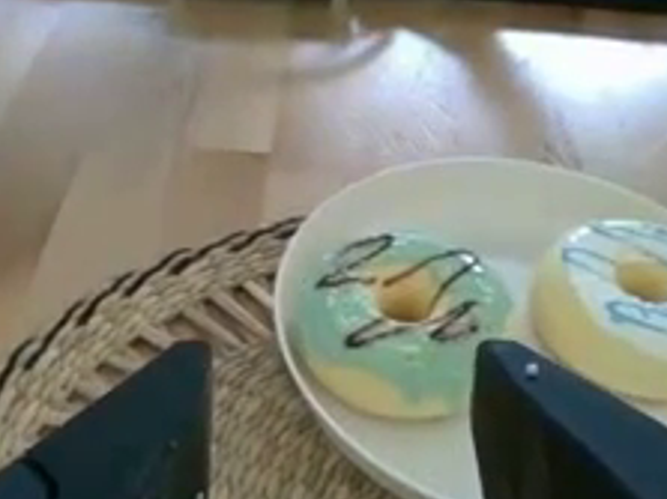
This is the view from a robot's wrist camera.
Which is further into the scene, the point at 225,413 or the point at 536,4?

the point at 536,4

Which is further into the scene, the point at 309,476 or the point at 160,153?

the point at 160,153

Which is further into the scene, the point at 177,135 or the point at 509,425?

the point at 177,135

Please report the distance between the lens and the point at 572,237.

It's roughly 39.4 cm from the lens.

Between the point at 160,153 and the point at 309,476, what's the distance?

Best guess: 20.6 cm.

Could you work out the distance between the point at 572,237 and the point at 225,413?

Close to 15.4 cm.

